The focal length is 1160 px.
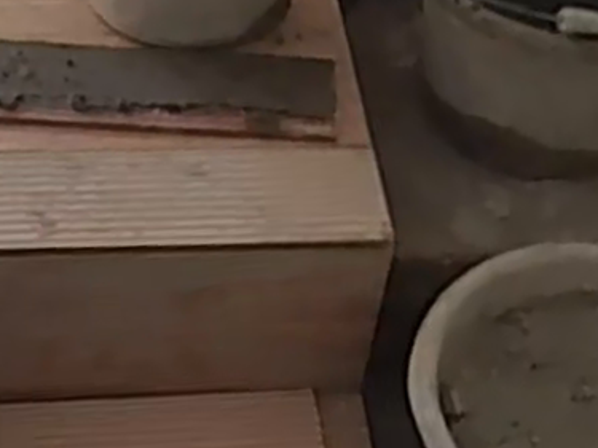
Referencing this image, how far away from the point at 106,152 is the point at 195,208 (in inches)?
3.74

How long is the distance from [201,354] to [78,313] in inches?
4.47

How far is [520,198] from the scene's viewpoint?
1.028m

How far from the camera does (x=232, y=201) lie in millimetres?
932

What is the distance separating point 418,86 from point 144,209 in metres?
0.326

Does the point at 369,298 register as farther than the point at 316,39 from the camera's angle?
No

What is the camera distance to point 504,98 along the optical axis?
0.980 meters

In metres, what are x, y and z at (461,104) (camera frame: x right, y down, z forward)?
(0.138, -0.103, 1.014)

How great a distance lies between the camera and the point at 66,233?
89.4 centimetres

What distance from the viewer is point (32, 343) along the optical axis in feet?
3.231

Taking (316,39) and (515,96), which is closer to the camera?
(515,96)

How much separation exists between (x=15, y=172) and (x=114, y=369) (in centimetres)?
20.1

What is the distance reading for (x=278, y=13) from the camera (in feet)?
3.493

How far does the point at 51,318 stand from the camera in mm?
973

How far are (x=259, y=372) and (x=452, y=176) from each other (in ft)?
0.789

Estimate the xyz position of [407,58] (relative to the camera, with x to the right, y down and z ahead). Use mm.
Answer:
(103, -159, 1124)

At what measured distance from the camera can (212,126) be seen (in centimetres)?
97.9

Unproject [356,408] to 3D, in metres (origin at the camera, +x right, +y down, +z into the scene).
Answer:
(0.049, 0.163, 1.057)

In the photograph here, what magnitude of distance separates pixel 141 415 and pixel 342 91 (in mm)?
337

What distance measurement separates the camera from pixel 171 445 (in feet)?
3.361
